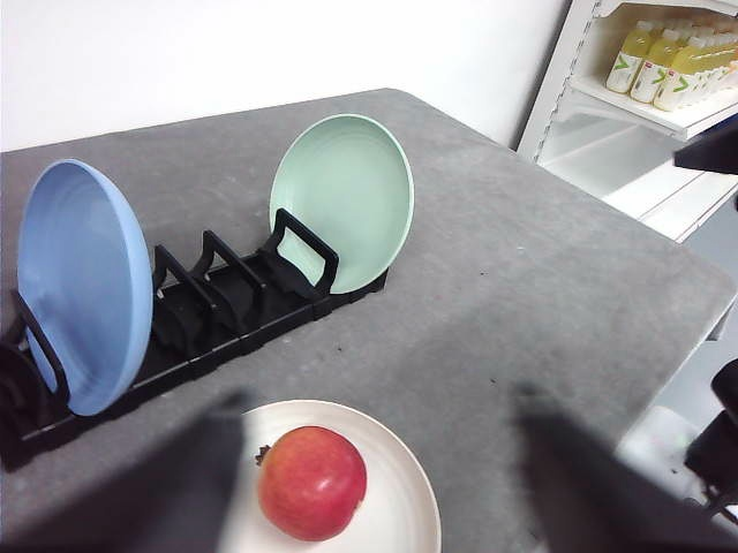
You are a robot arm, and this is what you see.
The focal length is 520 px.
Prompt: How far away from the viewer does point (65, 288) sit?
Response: Its depth is about 46.8 cm.

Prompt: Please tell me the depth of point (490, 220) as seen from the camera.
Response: Approximately 82.4 cm.

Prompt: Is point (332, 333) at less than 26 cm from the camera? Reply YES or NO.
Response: NO

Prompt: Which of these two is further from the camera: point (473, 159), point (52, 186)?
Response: That would be point (473, 159).

